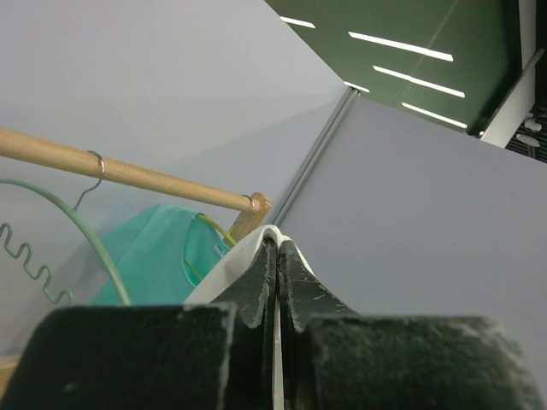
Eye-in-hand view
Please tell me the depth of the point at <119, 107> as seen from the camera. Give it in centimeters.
It's roughly 64.3 centimeters from the lens.
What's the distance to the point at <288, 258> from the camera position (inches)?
Roughly 4.7 inches from the viewpoint.
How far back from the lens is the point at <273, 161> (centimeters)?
About 98.6 centimeters.
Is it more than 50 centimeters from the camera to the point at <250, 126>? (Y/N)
Y
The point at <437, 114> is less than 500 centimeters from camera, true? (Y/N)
Y
